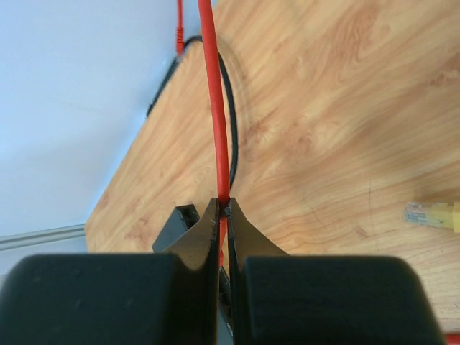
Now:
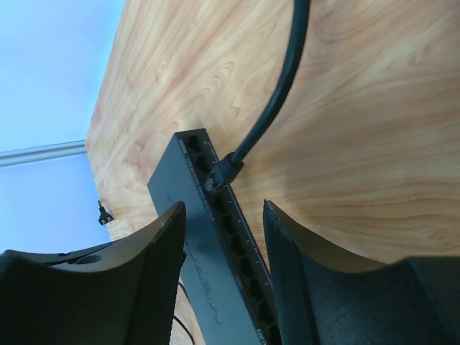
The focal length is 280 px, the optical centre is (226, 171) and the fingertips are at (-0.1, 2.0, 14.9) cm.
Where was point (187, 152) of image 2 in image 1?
[183, 217]
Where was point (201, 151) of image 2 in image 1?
[191, 217]
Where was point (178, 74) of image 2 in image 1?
[177, 172]
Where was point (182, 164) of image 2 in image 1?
[180, 225]
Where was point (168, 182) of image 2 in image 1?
[169, 239]
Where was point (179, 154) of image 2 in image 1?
[178, 219]
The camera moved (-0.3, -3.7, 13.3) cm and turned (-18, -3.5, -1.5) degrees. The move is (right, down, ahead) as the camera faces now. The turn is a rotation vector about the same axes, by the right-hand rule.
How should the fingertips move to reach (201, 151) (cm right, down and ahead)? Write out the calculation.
Match in image 1: (191, 217)
Lens distortion: small
Without the rotation = (191, 217) rotated by (18, 3.5, 1.5) degrees = (208, 128)
Parallax in y = 128 - 151 = -23 px
Pixels from centre = 128 - 171 = -43 px
Depth = (focal length × move down - pixels from centre × move ahead) / parallax = (280 × (-3.7) - (-43) × 13.3) / (-23) = (-1036 - (-571.9)) / (-23) = -464.1 / (-23) = 20.2 cm
Right of the camera = (x - centre x) × depth / focal length = (201 - 226) × 20.2 / 280 = -1.8 cm
Down from the camera = (y - centre y) × depth / focal length = (151 - 171) × 20.2 / 280 = -1.4 cm
From the fingertips = (right, down, depth) - fingertips = (-1.8, -1.4, 20.2) - (-0.1, 2.0, 14.9) = (-1.7, -3.4, 5.3) cm
If I closed now, would that point be between the fingertips? no
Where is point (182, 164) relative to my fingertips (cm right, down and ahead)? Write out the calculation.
Match in image 1: (180, 225)
Lens distortion: small
Without the rotation = (180, 225) rotated by (18, 3.5, 1.5) degrees = (198, 135)
Parallax in y = 135 - 164 = -29 px
Pixels from centre = 135 - 171 = -36 px
Depth = (focal length × move down - pixels from centre × move ahead) / parallax = (280 × (-3.7) - (-36) × 13.3) / (-29) = (-1036 - (-478.8)) / (-29) = -557.2 / (-29) = 19.2 cm
Right of the camera = (x - centre x) × depth / focal length = (182 - 226) × 19.2 / 280 = -3.0 cm
Down from the camera = (y - centre y) × depth / focal length = (164 - 171) × 19.2 / 280 = -0.5 cm
From the fingertips = (right, down, depth) - fingertips = (-3.0, -0.5, 19.2) - (-0.1, 2.0, 14.9) = (-2.9, -2.5, 4.3) cm
If I closed now, would that point be between the fingertips? no
